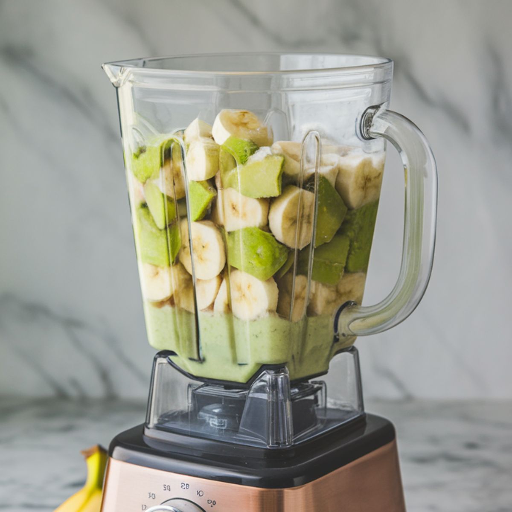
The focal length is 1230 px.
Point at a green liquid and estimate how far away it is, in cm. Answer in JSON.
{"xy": [242, 342], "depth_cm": 69.0}
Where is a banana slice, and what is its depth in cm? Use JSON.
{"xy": [291, 216], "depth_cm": 67.0}
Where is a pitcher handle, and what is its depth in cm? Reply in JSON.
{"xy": [412, 226], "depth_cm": 69.4}
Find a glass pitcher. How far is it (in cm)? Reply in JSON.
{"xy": [267, 207], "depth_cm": 66.9}
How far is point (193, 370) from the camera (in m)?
0.721
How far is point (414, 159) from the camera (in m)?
0.678
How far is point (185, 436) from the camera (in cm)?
71.1
